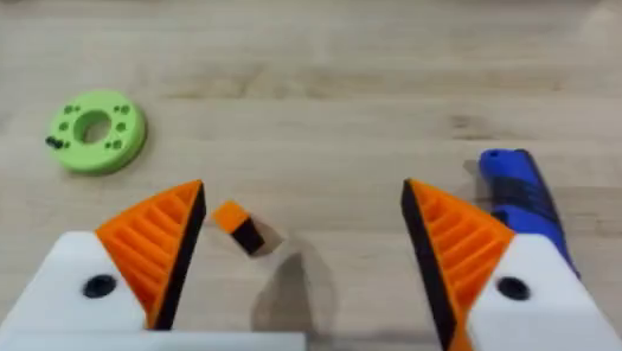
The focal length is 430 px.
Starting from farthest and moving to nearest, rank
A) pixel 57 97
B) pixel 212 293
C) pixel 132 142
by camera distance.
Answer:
1. pixel 57 97
2. pixel 132 142
3. pixel 212 293

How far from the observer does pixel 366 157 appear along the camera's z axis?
1.337ft

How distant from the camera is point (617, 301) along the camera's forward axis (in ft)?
1.165

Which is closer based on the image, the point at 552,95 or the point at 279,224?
the point at 279,224

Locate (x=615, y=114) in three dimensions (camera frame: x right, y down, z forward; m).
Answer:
(0.286, -0.058, 0.415)

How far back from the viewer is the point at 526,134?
41.1 centimetres

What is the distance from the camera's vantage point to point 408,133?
41.5cm

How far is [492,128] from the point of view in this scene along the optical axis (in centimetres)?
41.5

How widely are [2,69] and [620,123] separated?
2.073 feet

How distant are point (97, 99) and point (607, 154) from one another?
0.482 metres

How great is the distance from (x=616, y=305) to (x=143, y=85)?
18.54 inches

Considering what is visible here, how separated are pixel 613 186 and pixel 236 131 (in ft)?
1.129

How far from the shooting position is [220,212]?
0.308m

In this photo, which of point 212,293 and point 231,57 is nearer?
point 212,293

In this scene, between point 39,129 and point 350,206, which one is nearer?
point 350,206

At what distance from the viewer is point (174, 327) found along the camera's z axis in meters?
0.358

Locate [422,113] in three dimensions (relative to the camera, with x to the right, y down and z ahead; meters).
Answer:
(0.108, -0.061, 0.423)

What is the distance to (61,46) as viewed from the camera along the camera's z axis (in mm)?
471

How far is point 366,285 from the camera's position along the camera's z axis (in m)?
0.365

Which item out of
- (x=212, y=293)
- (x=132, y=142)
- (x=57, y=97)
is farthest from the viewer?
(x=57, y=97)

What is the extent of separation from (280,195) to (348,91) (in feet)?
0.418

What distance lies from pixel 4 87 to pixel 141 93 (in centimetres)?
15.4

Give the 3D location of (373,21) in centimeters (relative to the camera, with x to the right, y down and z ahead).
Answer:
(6.8, -16.6, 46.8)
